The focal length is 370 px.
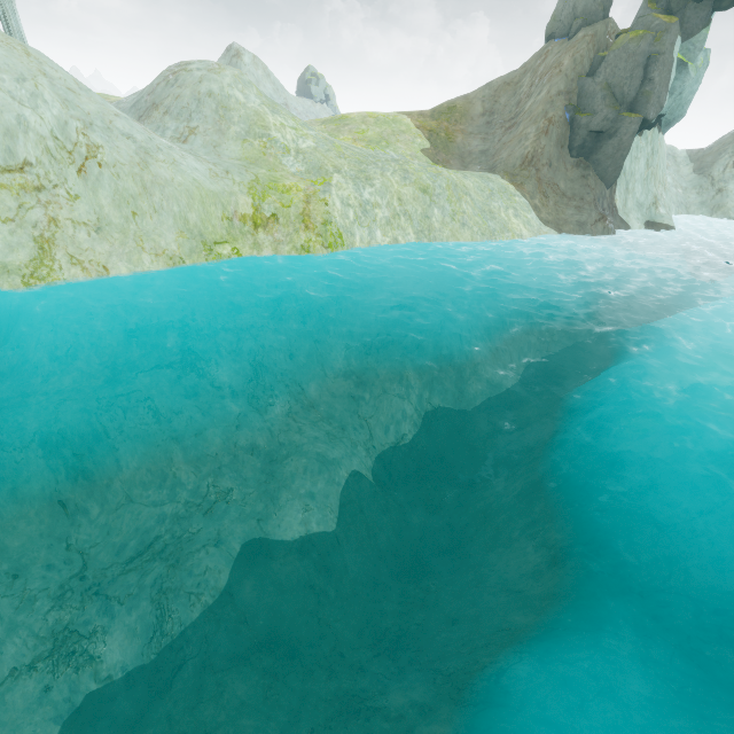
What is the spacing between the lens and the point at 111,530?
37.9 feet

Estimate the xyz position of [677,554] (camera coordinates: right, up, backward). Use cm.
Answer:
(755, -457, -894)

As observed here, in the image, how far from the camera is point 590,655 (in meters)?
7.12

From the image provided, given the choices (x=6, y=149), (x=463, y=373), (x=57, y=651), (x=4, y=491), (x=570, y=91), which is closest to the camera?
(x=57, y=651)

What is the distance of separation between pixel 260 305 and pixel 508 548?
13.8m

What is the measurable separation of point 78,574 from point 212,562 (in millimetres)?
3863

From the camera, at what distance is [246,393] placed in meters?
14.4

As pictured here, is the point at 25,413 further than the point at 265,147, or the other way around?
the point at 265,147

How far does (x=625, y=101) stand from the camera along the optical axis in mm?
28375

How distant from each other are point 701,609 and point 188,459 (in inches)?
562

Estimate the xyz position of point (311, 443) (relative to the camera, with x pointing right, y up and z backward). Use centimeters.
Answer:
(-217, -298, -1434)

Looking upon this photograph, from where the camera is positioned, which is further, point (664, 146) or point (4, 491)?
point (664, 146)

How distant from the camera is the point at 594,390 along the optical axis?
15.6 metres

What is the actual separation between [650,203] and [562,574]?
39.2 m

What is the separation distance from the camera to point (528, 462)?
48.3ft

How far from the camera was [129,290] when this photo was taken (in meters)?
14.2

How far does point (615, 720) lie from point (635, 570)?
4197mm

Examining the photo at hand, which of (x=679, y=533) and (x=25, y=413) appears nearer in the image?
(x=679, y=533)

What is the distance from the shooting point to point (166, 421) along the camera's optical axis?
12695 millimetres

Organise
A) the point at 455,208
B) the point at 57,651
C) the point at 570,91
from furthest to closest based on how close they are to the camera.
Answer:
the point at 570,91 > the point at 455,208 > the point at 57,651

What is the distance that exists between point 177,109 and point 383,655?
27873 millimetres

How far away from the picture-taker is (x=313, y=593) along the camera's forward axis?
11.8 m

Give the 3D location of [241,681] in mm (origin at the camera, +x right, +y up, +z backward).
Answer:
(-3280, -8223, -9586)
